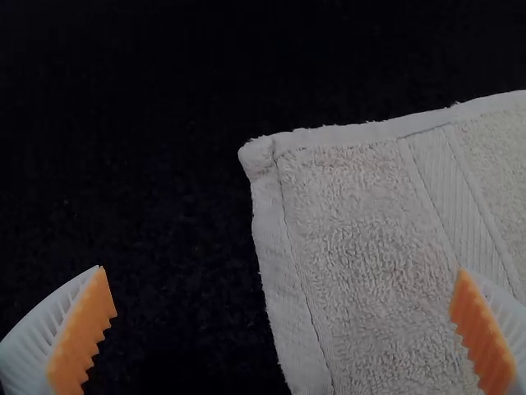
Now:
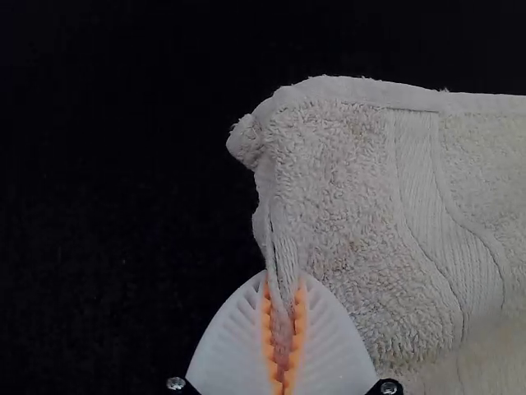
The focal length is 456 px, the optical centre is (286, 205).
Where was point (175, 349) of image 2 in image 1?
out of view
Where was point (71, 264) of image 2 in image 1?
hidden
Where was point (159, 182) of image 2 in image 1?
[198, 206]
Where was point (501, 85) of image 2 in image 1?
out of view
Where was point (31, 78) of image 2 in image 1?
[54, 76]
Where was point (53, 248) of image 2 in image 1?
hidden
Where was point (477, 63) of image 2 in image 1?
out of view
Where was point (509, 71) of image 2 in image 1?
out of view
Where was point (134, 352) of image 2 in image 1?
out of view
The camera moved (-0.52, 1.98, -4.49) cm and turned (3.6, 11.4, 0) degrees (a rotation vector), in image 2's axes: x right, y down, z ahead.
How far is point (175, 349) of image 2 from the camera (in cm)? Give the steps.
Match in image 1: out of view, so can't triangulate
Depth by eye: about 15.5 cm
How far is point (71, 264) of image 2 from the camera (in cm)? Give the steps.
Match in image 1: hidden, so can't triangulate
Depth by eye: about 16.3 cm
